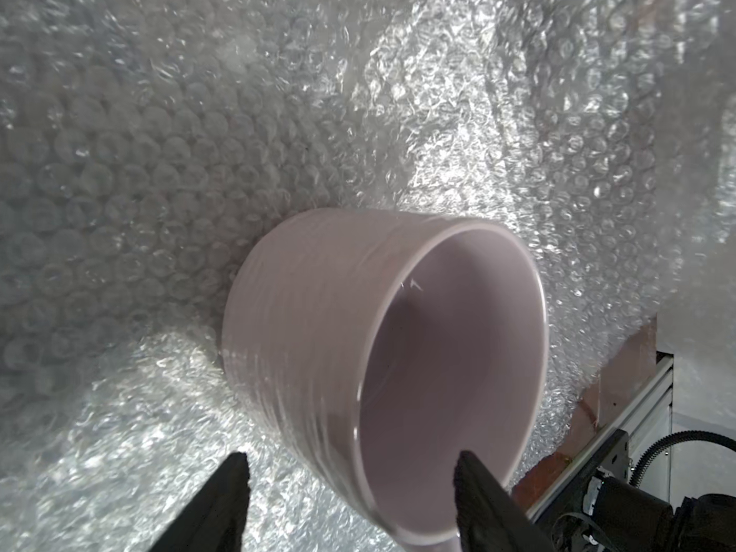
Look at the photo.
Q1. Guess how far point (x=476, y=61) is from the lens.
[A] 106 mm [B] 200 mm [C] 57 mm [D] 376 mm
A1. [B]

Q2. Which is more close to camera, point (x=386, y=59) or point (x=145, y=144)?
[A] point (x=145, y=144) [B] point (x=386, y=59)
A2. [A]

Q3. Which one is more in the foreground, point (x=96, y=158) or point (x=717, y=352)?
[A] point (x=96, y=158) [B] point (x=717, y=352)
A3. [A]

Q4. Straight-line distance, point (x=29, y=137) to point (x=717, y=352)?
[A] 774 mm [B] 1296 mm [C] 2169 mm
A4. [A]

Q5. Compute the depth of point (x=431, y=21) in camera coordinates.
[A] 96 mm [B] 188 mm
A5. [B]

Q6. How far do you reckon point (x=431, y=21) is from point (x=476, y=61)?
[A] 67 mm [B] 33 mm [C] 134 mm [D] 269 mm
A6. [B]

Q7. Between point (x=96, y=158) and point (x=145, y=144), what's the distance? Report lengths in mm.
A7. 16 mm

